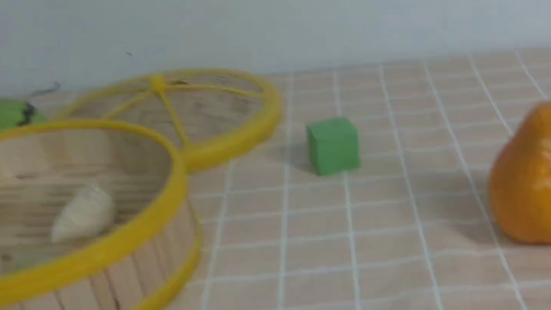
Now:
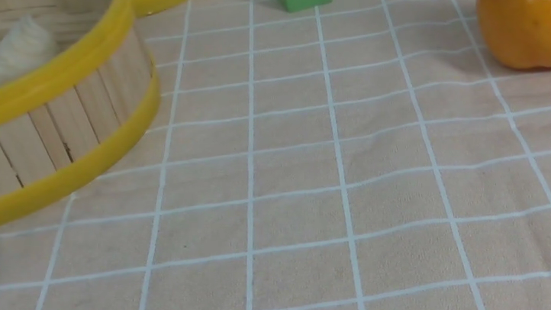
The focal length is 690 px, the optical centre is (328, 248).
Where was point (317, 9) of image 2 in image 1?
[345, 174]
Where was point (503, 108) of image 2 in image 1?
[509, 279]
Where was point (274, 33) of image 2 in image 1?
[304, 196]
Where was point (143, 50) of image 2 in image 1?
[188, 212]
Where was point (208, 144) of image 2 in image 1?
[241, 300]
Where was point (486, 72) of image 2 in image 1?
[495, 243]
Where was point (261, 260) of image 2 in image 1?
out of view
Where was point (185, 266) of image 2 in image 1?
out of view
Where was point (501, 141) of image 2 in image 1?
out of view
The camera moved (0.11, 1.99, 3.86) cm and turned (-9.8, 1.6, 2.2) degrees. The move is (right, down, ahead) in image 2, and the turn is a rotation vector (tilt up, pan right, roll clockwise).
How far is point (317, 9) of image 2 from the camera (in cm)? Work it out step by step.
Same point in image 1: (345, 174)
Lens distortion: small
With the camera's turn undone = (345, 174) rotated by (9.8, -1.6, -2.2) degrees = (321, 51)
Parallax in y = 51 - 9 = 42 px
Pixels from centre = 51 - 248 = -197 px
Depth = (focal length * move down - pixels from centre * move ahead) / parallax = (690 * 1.99 - (-197) * 3.86) / 42 = (1373.1 - (-760.42)) / 42 = 2133.52 / 42 = 50.8 cm
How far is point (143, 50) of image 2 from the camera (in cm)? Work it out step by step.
Same point in image 1: (188, 212)
Lens distortion: small
With the camera's turn undone = (188, 212) rotated by (9.8, -1.6, -2.2) degrees = (161, 97)
Parallax in y = 97 - 50 = 47 px
Pixels from centre = 97 - 248 = -151 px
Depth = (focal length * move down - pixels from centre * move ahead) / parallax = (690 * 1.99 - (-151) * 3.86) / 47 = (1373.1 - (-582.86)) / 47 = 1955.96 / 47 = 41.6 cm
